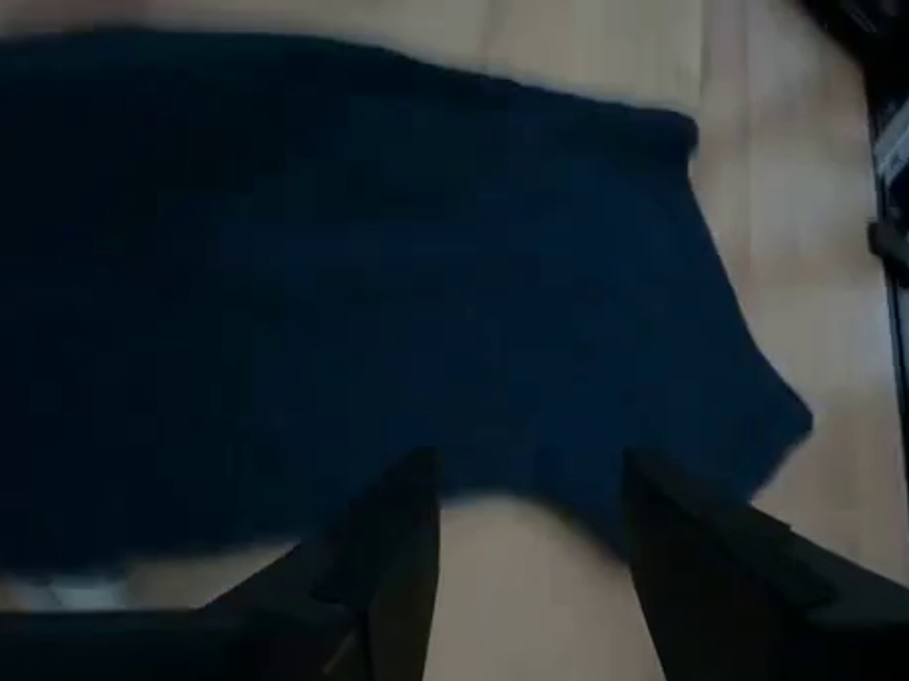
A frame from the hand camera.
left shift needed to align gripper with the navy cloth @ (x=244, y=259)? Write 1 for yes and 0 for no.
1
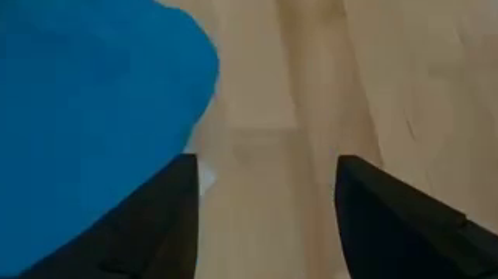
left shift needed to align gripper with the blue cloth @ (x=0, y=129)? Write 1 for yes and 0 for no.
1
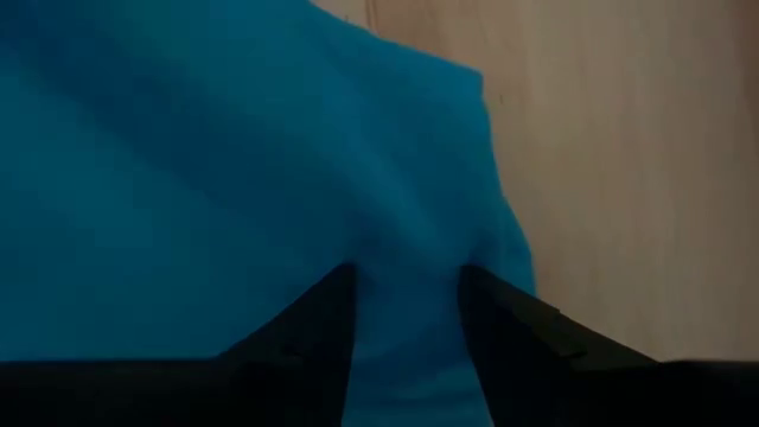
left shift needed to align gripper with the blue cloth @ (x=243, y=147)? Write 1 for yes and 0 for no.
1
